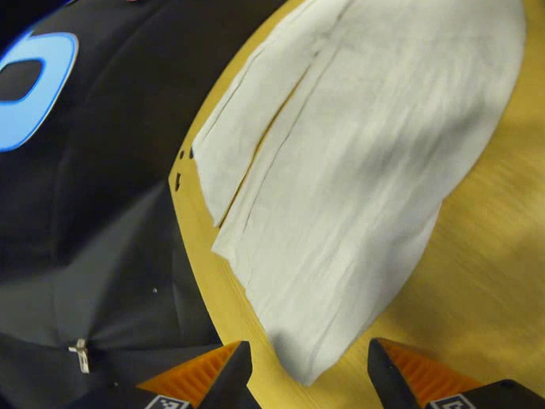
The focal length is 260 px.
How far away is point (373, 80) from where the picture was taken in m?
0.176

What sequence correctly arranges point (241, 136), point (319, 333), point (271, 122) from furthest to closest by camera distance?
point (241, 136)
point (271, 122)
point (319, 333)

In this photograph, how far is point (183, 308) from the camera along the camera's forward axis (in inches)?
24.23

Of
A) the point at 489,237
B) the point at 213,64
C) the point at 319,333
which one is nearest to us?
the point at 489,237

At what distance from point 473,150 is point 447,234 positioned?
0.059m

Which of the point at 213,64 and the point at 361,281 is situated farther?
the point at 213,64

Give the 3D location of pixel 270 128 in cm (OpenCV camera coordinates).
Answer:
(-0.5, -9.8, 27.7)

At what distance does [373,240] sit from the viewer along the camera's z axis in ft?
0.482

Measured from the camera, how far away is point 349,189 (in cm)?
17.4

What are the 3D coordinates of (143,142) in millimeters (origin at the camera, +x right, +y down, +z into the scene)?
(-314, -178, 543)

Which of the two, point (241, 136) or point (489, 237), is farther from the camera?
point (241, 136)

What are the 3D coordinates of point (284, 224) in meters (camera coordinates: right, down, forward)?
(0.010, 0.020, 0.221)

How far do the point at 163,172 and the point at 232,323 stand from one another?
533mm

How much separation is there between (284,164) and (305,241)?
0.292ft

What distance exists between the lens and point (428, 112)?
5.27 inches

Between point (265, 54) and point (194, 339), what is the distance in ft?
2.436

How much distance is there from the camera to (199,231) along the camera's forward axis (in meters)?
0.388

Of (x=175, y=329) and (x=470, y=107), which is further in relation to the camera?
(x=175, y=329)

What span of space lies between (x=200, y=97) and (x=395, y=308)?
0.639 meters

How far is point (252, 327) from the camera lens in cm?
22.8

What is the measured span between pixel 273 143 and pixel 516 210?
228mm

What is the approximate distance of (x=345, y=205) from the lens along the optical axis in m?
0.174

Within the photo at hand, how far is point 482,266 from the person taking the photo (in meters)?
0.093
